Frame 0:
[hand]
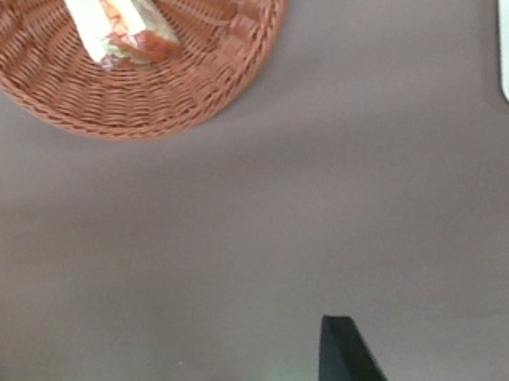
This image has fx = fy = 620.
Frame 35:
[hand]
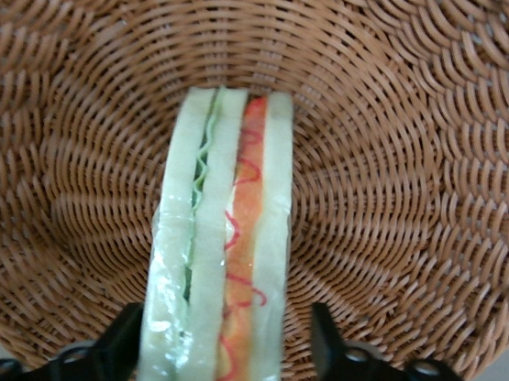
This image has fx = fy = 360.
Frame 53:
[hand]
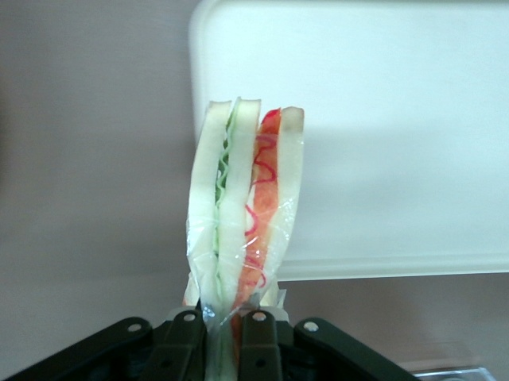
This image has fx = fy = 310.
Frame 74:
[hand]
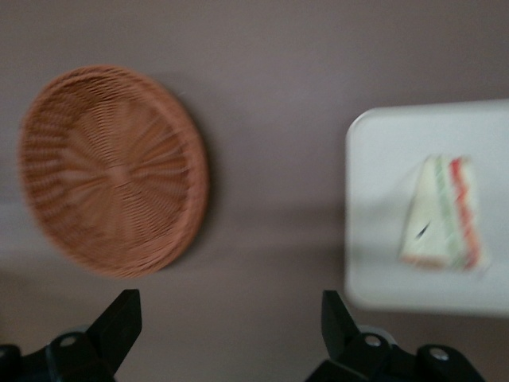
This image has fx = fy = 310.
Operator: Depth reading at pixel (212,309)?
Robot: 48.2 centimeters
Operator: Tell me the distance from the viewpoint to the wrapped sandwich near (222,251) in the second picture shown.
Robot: 12.9 centimeters
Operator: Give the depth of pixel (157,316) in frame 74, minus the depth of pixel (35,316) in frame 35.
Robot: 30.3 centimeters
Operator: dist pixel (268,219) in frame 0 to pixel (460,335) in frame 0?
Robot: 24.7 centimeters
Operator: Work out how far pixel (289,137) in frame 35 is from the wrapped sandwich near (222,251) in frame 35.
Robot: 5.3 centimeters
